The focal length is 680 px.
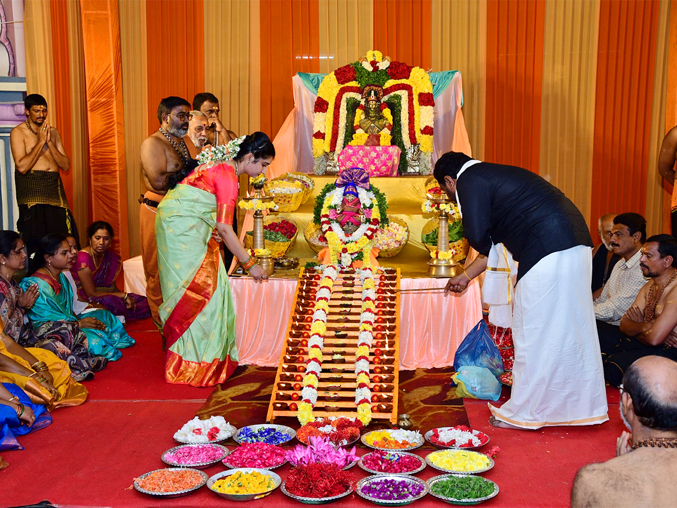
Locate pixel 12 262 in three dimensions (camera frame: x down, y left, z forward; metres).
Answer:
(0.06, 2.15, 4.48)

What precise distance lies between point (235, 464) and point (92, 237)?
392cm

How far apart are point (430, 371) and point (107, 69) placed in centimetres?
576

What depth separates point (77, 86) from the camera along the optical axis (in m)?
8.16

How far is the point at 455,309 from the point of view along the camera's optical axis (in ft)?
16.8

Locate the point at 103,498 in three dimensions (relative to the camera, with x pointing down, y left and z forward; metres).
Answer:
(1.11, 1.07, 3.08)

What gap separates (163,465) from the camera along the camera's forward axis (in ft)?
11.3

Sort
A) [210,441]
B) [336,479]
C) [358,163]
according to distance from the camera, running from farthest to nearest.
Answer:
[358,163], [210,441], [336,479]

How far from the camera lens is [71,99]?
805cm

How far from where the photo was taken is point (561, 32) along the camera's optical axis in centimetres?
829

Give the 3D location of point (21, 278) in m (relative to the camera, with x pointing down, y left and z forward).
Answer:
(0.23, 2.92, 6.24)

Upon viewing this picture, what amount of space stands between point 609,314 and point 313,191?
301 cm

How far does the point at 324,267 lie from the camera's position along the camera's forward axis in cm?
524

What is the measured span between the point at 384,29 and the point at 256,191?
402 cm

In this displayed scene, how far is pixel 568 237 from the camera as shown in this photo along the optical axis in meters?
3.80

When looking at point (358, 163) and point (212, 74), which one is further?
point (212, 74)

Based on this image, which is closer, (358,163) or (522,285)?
(522,285)

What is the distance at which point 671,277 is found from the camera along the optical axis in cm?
436

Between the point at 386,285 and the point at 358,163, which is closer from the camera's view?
the point at 386,285

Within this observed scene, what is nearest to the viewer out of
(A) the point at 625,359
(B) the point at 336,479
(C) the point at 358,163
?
(B) the point at 336,479

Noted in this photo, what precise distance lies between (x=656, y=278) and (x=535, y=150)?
4.38 metres

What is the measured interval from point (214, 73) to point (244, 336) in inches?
184

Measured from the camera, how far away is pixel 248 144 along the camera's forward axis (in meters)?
4.79
